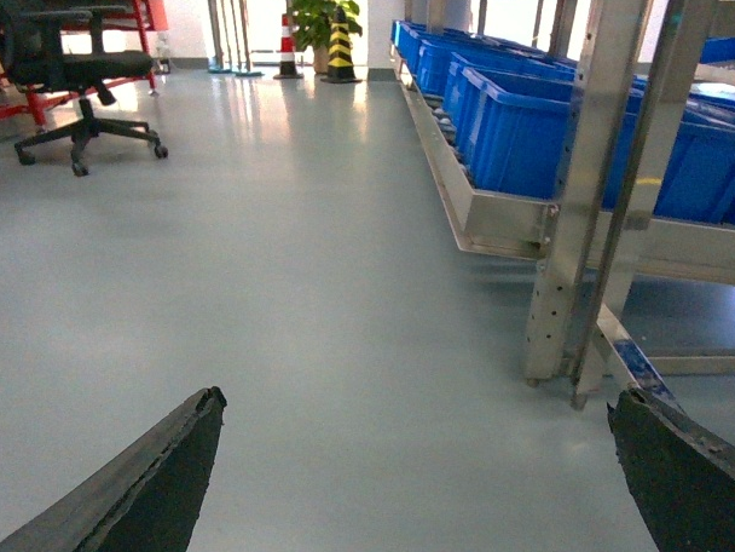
[request] Work out which of the surface at (169,475) and the surface at (614,182) is closer to the camera. Tell me briefly.
[reply] The surface at (169,475) is the nearer one.
[request] For the surface at (559,246) and the surface at (206,473), which is farther from the camera? Tell me briefly.
[reply] The surface at (559,246) sits farther back.
[request] How far is the surface at (127,538) from where the picture was taken? Tell me briefly.
[reply] The depth is 0.071 metres.
[request] Roughly how far is the surface at (559,246) from the surface at (614,182) in the actual scene? Tell me briefly.
[reply] Around 0.162 metres, point to point.
[request] Can you tell how far the surface at (154,444) is from the camera? Tell me briefly.
[reply] The surface at (154,444) sits about 0.081 metres away.
[request] How much distance separates the camera from the surface at (86,532)? Tell me briefly.
[reply] It's 0.064 metres away.
